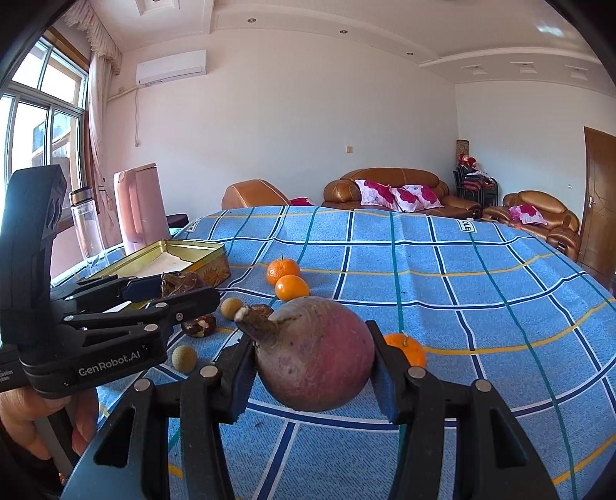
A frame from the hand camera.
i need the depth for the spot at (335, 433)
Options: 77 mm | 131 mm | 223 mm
131 mm
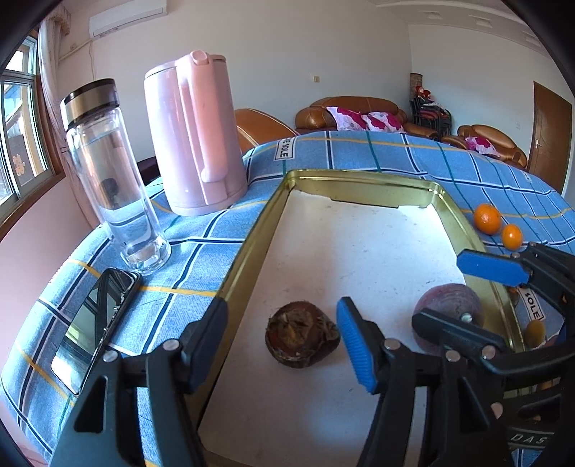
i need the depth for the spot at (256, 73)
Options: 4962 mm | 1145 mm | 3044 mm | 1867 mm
1867 mm
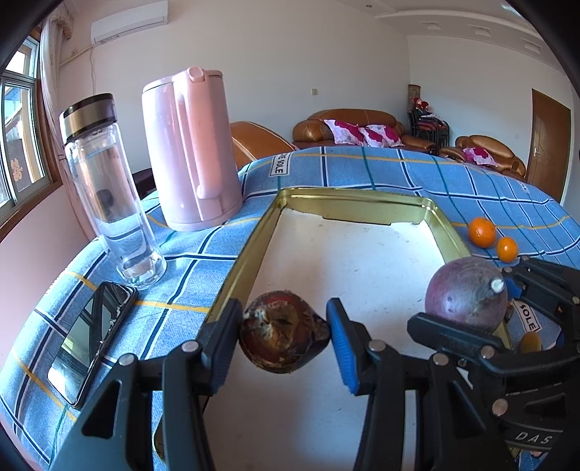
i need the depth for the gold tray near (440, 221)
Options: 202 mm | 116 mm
202 mm
